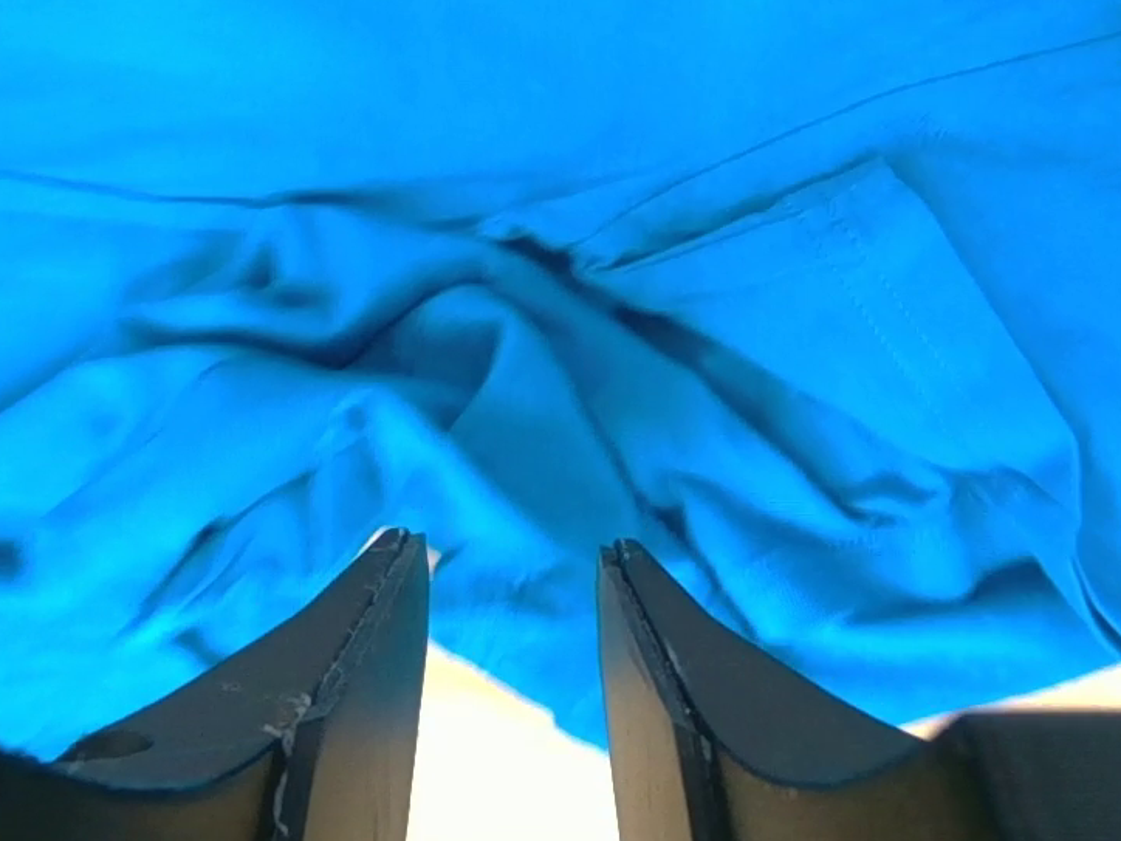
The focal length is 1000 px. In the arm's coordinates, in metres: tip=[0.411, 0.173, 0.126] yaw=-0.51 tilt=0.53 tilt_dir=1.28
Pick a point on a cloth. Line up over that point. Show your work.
Cloth: pixel (146, 233)
Where the gripper would land: (554, 395)
Gap right in the picture ≈ -0.102 m
Gap up in the picture ≈ 0.032 m
Picture right, in the arm's axes = (cos(yaw), sin(yaw)) = (cos(-0.51), sin(-0.51)) = (0.873, -0.488)
Picture up, in the arm's axes = (-sin(yaw), cos(yaw)) = (0.488, 0.873)
Move = gap right × picture right + gap up × picture up = -0.102 × (0.873, -0.488) + 0.032 × (0.488, 0.873) = (-0.073, 0.078) m
Goal = tip + move = (0.411, 0.173) + (-0.073, 0.078) = (0.338, 0.251) m
Length of the move = √((-0.073)² + 0.078²) = 0.107 m
Lined up before moving (within 0.02 m)? 0.107 ≥ 0.02, so no
